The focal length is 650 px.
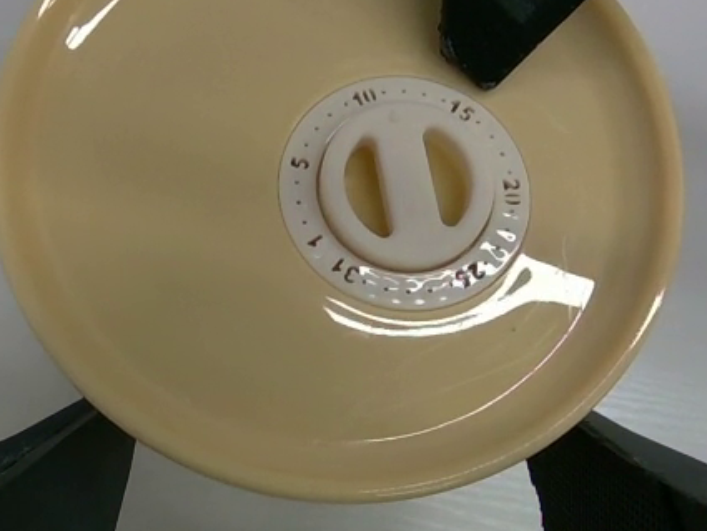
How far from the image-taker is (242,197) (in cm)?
10.7

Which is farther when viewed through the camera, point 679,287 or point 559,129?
point 679,287

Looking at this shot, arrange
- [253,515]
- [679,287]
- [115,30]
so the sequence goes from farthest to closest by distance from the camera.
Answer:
[679,287] → [253,515] → [115,30]

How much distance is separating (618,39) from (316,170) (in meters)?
0.060

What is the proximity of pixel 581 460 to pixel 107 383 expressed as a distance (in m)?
0.080

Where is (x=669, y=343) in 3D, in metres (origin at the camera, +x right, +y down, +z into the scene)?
(0.113, 0.028, 0.237)

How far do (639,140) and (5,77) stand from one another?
0.351ft

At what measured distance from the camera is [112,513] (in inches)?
5.08

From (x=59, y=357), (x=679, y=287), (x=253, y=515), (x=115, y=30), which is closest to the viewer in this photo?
(x=59, y=357)

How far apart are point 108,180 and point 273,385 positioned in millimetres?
43

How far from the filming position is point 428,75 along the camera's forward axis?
11.8 cm

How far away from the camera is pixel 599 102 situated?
0.119 metres

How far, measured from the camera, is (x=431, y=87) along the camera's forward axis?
0.115m

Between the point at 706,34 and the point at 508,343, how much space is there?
10.12 inches

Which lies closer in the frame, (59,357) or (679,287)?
(59,357)

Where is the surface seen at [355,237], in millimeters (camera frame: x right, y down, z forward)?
(0, -4, 104)

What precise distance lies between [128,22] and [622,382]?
194mm

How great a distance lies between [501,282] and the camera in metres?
0.107

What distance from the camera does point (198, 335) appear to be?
0.099m

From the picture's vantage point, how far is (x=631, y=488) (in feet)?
0.307

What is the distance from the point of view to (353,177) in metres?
0.111

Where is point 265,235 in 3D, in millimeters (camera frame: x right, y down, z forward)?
(-14, -5, 105)

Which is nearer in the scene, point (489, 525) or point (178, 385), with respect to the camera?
point (178, 385)
